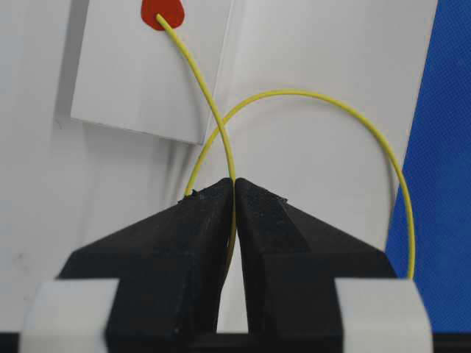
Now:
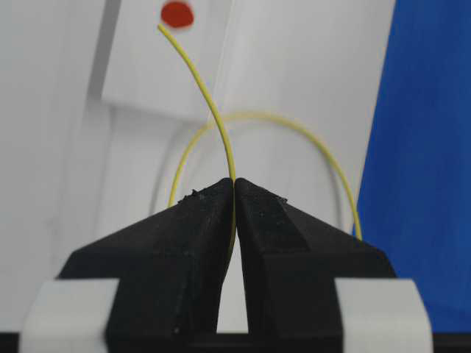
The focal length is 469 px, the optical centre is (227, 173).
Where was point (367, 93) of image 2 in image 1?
[411, 89]
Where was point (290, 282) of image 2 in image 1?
on the gripper
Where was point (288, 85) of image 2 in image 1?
[312, 81]
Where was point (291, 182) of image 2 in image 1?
[314, 203]
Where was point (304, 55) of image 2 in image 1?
[332, 41]
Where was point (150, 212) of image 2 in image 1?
hidden
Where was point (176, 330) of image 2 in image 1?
on the gripper
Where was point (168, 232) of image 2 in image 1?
on the gripper
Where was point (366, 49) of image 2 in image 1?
[411, 32]
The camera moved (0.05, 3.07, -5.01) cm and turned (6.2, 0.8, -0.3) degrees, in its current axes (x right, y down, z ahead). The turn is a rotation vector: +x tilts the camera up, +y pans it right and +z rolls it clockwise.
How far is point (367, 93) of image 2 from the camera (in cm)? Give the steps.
Same point in image 1: (411, 89)
Lens distortion: small
Without the rotation = (411, 89) rotated by (-6.2, -0.8, 0.3) degrees = (401, 142)
Shift in y = 142 − 93 = 49 px
Pixels from centre = 142 − 173 = -31 px
Depth = (focal length × move down − pixels from centre × move ahead) ÷ shift = (469 × 3.07 − (-31) × (-5.01)) ÷ 49 = (1439.83 − 155.31) ÷ 49 = 1284.52 ÷ 49 = 26.2 cm
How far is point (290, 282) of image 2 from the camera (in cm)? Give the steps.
Same point in image 1: it moves with the camera, so can't triangulate
Depth by eye ≈ 7.0 cm
